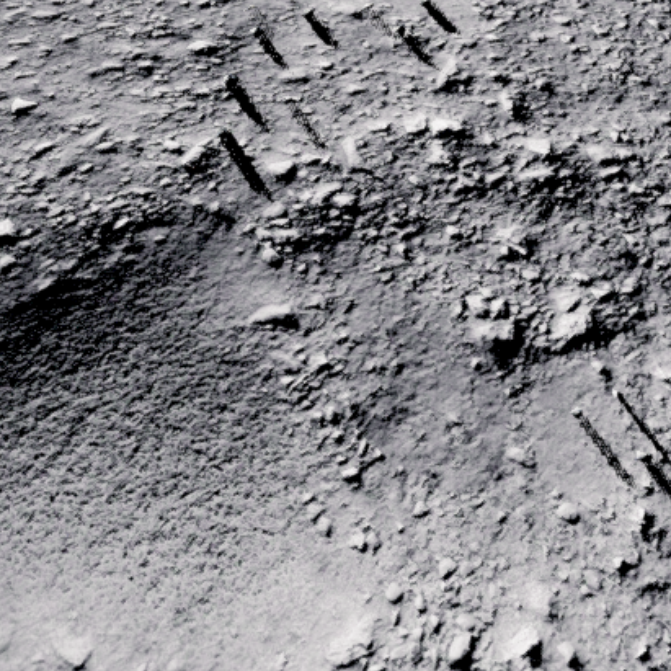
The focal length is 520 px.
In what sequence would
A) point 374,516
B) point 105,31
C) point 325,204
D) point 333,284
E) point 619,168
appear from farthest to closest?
point 105,31, point 619,168, point 325,204, point 333,284, point 374,516

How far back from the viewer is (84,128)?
1432 millimetres

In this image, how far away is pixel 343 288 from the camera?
1.24 meters

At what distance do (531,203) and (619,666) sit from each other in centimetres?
103

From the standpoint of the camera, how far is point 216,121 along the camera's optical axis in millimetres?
1499

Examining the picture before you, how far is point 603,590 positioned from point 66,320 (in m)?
1.15

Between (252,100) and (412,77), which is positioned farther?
(412,77)

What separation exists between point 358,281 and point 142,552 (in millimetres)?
705

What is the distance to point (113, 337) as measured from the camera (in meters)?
1.12

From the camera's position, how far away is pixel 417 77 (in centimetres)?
171

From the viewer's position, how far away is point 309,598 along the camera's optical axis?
0.93 meters

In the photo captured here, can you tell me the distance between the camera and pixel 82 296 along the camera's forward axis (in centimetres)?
116

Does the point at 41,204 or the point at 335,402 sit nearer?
the point at 335,402

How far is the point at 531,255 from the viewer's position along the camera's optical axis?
4.43ft

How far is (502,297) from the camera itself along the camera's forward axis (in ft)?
4.17

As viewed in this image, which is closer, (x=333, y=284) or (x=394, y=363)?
(x=394, y=363)

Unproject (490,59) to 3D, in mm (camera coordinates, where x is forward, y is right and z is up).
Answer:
(1808, 564, 1010)

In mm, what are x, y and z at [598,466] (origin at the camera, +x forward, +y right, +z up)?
(1089, 507, -242)

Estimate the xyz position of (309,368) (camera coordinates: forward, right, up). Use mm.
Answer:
(1130, -58, -61)

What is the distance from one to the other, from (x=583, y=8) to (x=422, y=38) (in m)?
0.79

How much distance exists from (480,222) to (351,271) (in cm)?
40

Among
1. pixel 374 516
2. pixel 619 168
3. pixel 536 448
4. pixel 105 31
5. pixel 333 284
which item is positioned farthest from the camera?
pixel 105 31

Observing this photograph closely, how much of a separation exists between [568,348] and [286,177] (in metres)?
0.83
